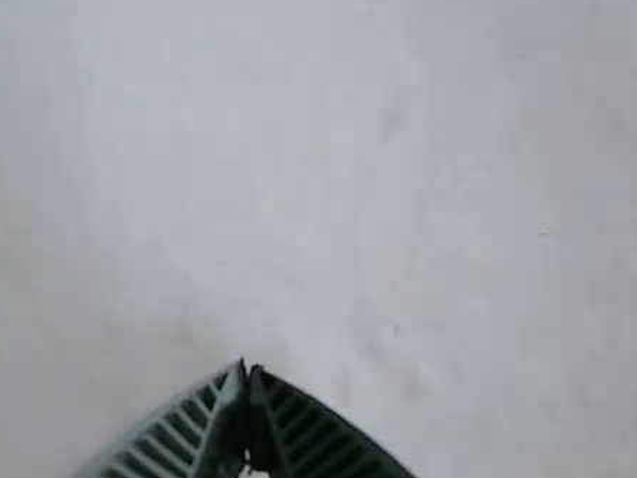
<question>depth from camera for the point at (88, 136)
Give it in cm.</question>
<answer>15.7 centimetres</answer>
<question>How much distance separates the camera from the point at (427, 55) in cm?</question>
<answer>15.5 centimetres</answer>
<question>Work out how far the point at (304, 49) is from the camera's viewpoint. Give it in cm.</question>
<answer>15.8 centimetres</answer>
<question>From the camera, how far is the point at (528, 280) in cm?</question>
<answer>14.2 centimetres</answer>
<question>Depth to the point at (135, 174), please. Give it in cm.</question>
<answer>15.4 centimetres</answer>
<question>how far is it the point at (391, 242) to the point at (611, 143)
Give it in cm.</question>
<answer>5.2 centimetres</answer>
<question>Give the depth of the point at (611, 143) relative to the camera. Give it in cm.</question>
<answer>14.7 centimetres</answer>
